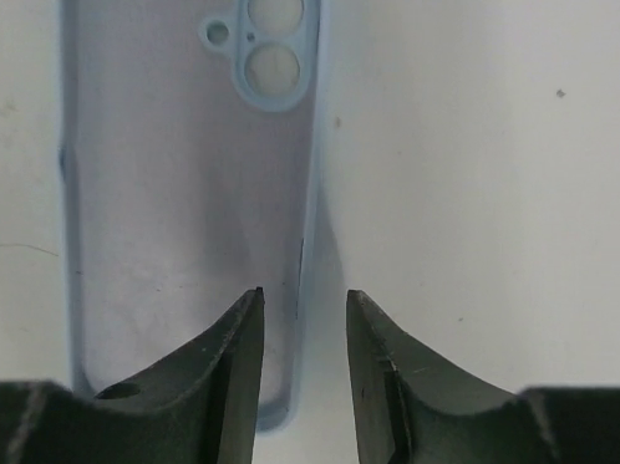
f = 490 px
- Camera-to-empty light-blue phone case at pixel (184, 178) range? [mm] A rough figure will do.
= 152
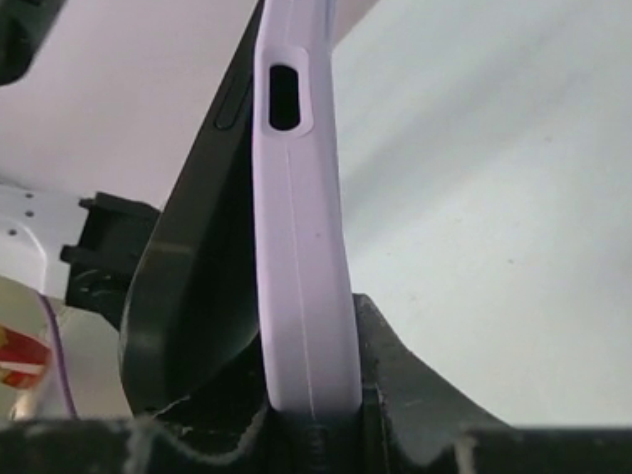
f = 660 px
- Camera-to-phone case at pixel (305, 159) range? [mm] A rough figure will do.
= 100
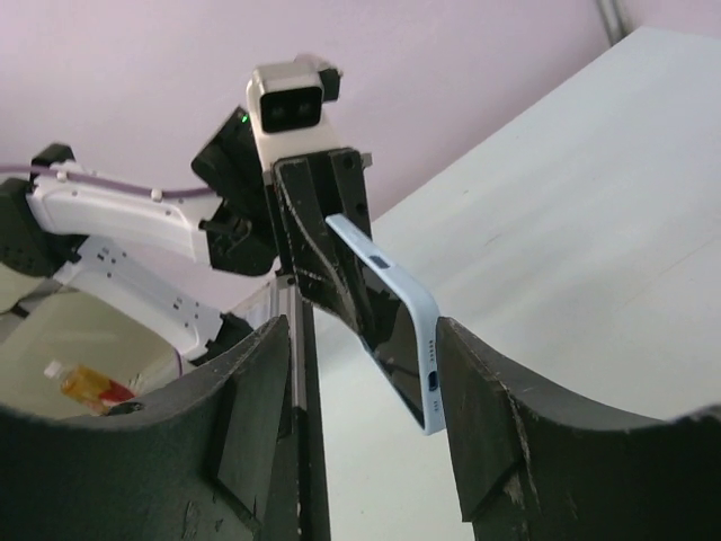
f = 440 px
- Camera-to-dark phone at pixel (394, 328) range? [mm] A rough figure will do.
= 206
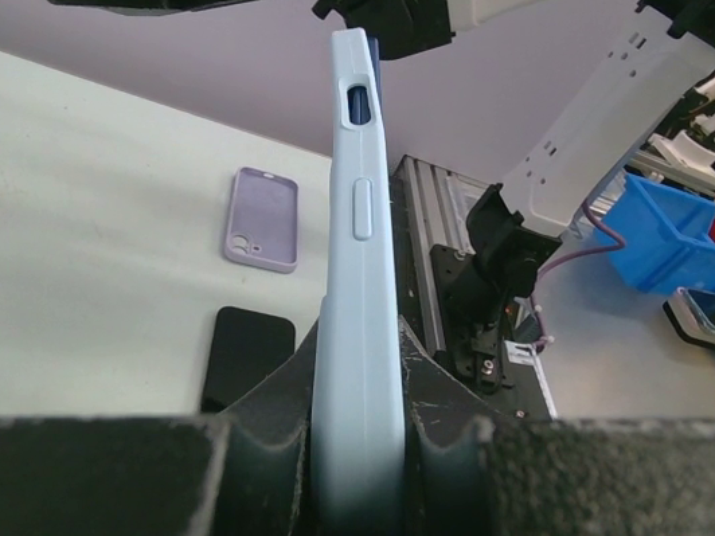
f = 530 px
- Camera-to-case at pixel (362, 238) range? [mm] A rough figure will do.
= 99
